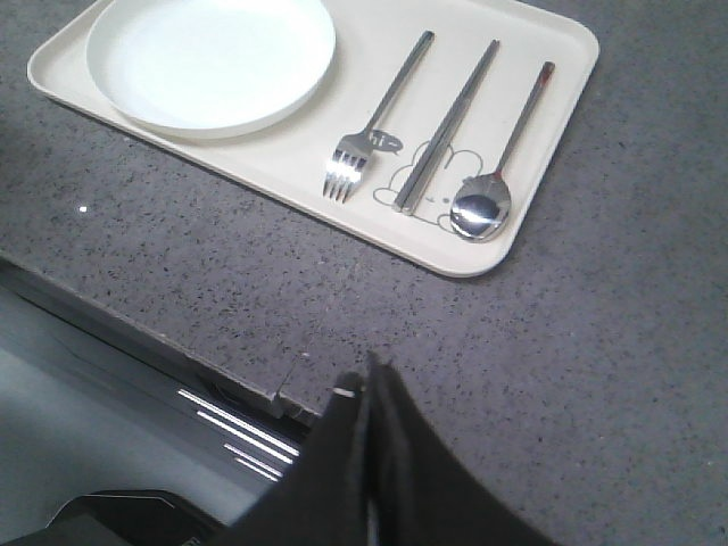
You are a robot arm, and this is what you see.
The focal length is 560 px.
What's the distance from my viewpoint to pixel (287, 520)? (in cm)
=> 6.6 cm
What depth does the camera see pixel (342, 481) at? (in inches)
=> 2.9 in
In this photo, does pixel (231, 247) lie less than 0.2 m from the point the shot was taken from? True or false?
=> false
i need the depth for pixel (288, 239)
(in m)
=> 0.358 m
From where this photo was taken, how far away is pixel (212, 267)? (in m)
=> 0.346 m
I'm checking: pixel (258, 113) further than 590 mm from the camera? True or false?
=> false
